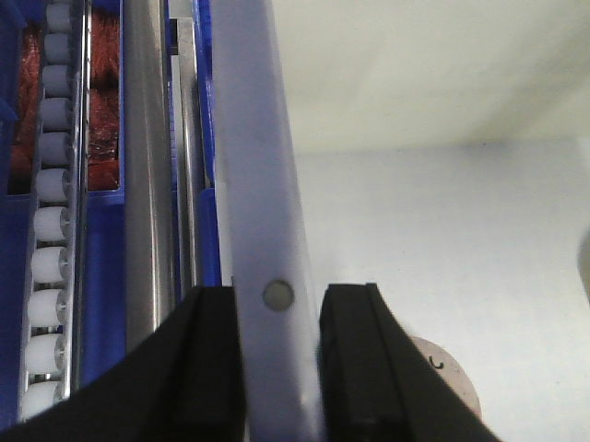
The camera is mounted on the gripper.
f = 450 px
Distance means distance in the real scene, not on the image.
Query: Can you estimate how far the spot at pixel (x=127, y=224) is from the spot at pixel (x=319, y=340)? Use a full sentence.
Result: The 3D distance between the spot at pixel (x=319, y=340) and the spot at pixel (x=127, y=224) comes to 29.0 centimeters.
Query: How far would I have to move to get from the spot at pixel (x=410, y=49) to the spot at pixel (x=537, y=202) in a straight line? Use a full sentence.
Result: The 3D distance between the spot at pixel (x=410, y=49) and the spot at pixel (x=537, y=202) comes to 19.1 centimeters.
Query: Camera distance of the spot at pixel (x=319, y=340)? Use a full sentence.
Result: From where the picture was taken, the spot at pixel (x=319, y=340) is about 8.4 centimeters away.
Query: closer to camera: the spot at pixel (x=277, y=380) or the spot at pixel (x=562, y=396)? Use a full sentence.
Result: From the camera's viewpoint, the closer of the spot at pixel (x=277, y=380) and the spot at pixel (x=562, y=396) is the spot at pixel (x=277, y=380).
Query: Can you tell if the spot at pixel (x=410, y=49) is closer to the camera than the spot at pixel (x=127, y=224)? Reply YES or NO.
Result: YES
Query: What's the distance from my viewpoint to the spot at pixel (x=412, y=250)? Use a full sentence.
Result: From where the picture was taken, the spot at pixel (x=412, y=250) is about 34.2 centimeters away.
Query: How far from the spot at pixel (x=412, y=250) is the spot at pixel (x=277, y=380)? Use a full sentence.
Result: The spot at pixel (x=277, y=380) and the spot at pixel (x=412, y=250) are 27.8 centimeters apart.
Query: please estimate depth for the spot at pixel (x=537, y=202)
Tell me briefly.
Result: The spot at pixel (x=537, y=202) sits 36.4 centimeters from the camera.
